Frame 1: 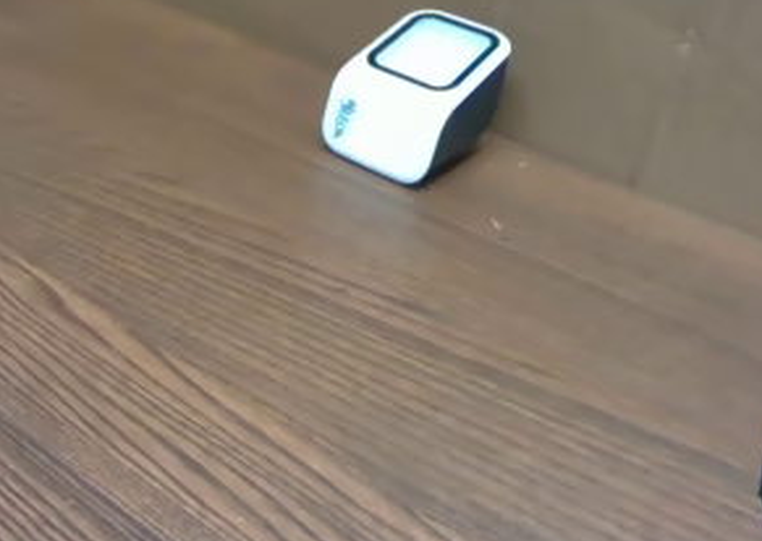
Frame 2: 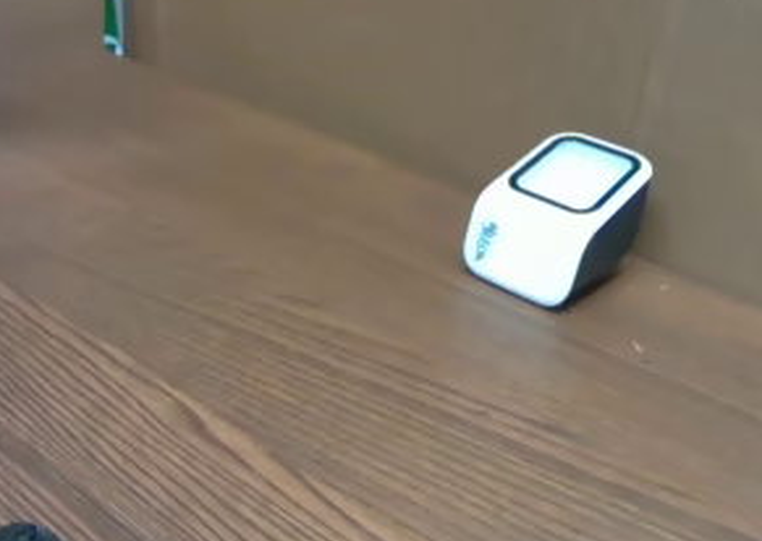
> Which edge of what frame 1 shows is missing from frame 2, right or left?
Right
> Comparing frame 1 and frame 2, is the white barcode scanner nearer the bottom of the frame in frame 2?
Yes
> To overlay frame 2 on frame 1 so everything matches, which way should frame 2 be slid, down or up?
Up
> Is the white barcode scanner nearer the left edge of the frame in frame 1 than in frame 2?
Yes
